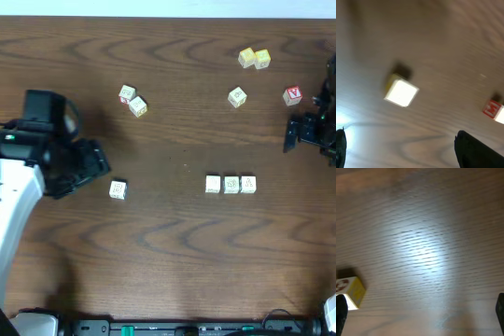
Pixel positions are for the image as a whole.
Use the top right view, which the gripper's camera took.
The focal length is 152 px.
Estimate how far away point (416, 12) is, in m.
0.198
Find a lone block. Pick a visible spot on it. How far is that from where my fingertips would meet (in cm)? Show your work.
Where the fingertips would meet: at (399, 138), depth ≈ 9.5 cm
Lone block: at (401, 91), depth ≈ 19.5 cm
Forward = object depth - fingertip depth = 19.5 - 9.5 = 10.0 cm
Right of the fingertips ≈ 0.2 cm
Down from the fingertips ≈ -2.4 cm
Straight-line distance = sqrt(forward^2 + right^2 + down^2) = sqrt(10.0^2 + 0.2^2 + (-2.4)^2) = 10.3 cm
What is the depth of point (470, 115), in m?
0.291
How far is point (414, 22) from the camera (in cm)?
20.1
